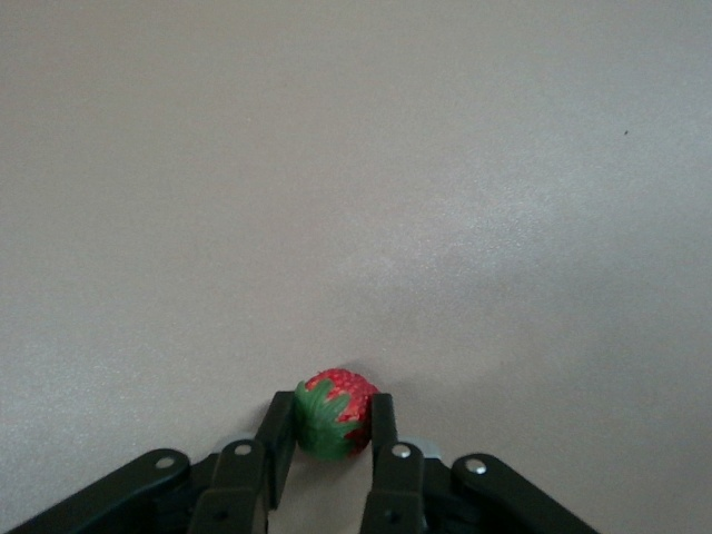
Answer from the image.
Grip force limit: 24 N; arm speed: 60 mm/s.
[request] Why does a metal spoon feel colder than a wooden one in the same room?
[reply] Metal conducts heat away from your hand faster than wood does.
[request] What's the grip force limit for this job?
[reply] 24 N
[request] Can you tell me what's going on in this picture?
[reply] A black two-fingered gripper has a red strawberry with green leaves between its fingertips, above a plain greyish surface.
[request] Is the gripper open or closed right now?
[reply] Partly open, around the strawberry
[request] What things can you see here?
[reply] A strawberry, a black gripper and a plain grey-beige surface.
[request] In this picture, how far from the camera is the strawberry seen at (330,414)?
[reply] ~144 millimeters
